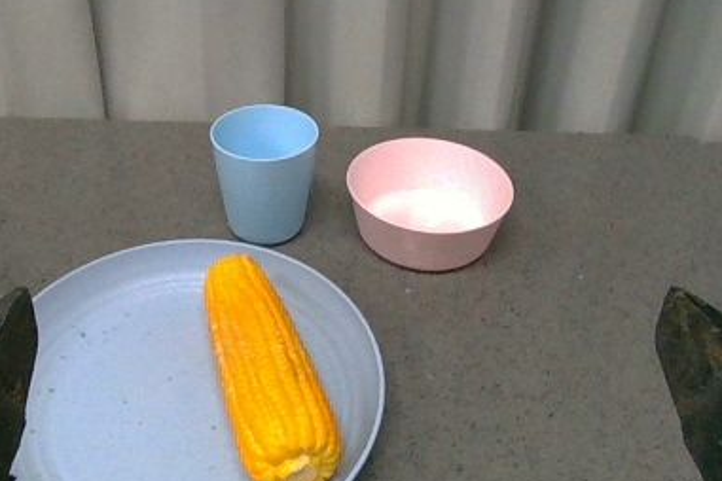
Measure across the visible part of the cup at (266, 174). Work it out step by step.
Actual span ≈ 6.7 cm
Endpoints: (218, 174), (313, 174)
Apparent span = 313 - 218 = 95 px
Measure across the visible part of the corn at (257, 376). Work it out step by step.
Actual span ≈ 4.9 cm
Endpoints: (223, 387), (312, 361)
Apparent span = sqrt((312 - 223)^2 + (387 - 361)^2) = 93 px
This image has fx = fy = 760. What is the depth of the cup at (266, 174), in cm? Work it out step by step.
Depth = focal length * actual span / apparent span = 760 * 6.7 / 95 = 53.6 cm
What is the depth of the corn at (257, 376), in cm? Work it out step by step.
Depth = focal length * actual span / apparent span = 760 * 4.9 / 93 = 40.0 cm
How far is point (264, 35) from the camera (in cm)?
68.6
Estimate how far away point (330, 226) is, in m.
0.578
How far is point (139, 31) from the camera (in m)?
0.691
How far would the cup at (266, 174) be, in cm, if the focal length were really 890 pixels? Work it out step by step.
Depth = focal length * actual span / apparent span = 890 * 6.7 / 95 = 62.8 cm
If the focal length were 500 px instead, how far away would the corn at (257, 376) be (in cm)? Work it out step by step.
Depth = focal length * actual span / apparent span = 500 * 4.9 / 93 = 26.3 cm
